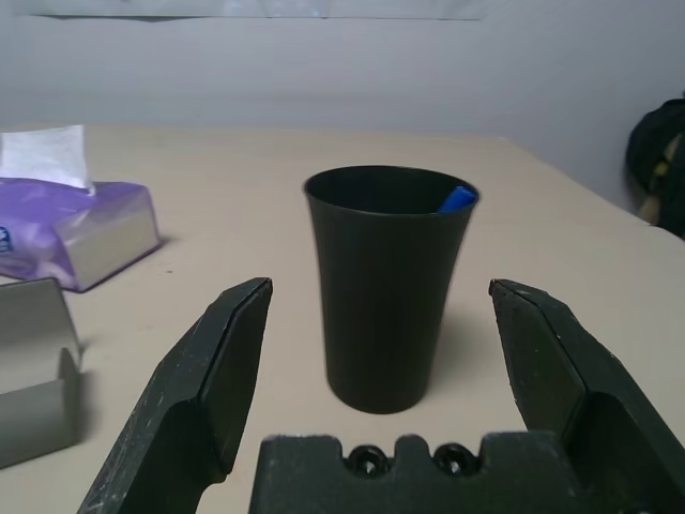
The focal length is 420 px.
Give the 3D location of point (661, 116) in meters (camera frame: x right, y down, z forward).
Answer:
(0.982, -0.415, 1.257)

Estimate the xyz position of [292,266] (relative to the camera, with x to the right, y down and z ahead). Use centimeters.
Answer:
(-3.9, 1.1, 37.8)

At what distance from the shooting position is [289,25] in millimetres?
1287

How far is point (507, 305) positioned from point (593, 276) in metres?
0.318

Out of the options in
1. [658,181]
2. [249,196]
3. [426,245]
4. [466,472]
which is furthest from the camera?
[658,181]

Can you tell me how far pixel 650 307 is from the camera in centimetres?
32.6

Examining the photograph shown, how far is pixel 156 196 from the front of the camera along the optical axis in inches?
21.69

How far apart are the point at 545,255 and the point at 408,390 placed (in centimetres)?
26.5

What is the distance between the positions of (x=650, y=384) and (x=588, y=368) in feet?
0.729

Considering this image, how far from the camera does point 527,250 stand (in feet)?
1.387

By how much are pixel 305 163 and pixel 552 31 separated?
1.027 metres

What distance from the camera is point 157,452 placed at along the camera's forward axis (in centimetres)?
6.9

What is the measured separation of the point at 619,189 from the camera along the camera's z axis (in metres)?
1.474

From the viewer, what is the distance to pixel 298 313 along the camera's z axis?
31.0 cm

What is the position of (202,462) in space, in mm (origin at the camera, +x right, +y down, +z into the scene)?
(-26, 41, 83)

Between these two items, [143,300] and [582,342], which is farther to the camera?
[143,300]

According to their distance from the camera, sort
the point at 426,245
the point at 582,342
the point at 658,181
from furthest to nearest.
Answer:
the point at 658,181 > the point at 426,245 > the point at 582,342

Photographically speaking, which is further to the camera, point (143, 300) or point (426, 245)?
point (143, 300)

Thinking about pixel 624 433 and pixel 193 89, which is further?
pixel 193 89

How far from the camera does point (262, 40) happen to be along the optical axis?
1.307 meters

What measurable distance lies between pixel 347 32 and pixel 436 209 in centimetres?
124.7

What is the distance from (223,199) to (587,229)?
440 mm

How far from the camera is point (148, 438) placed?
68mm
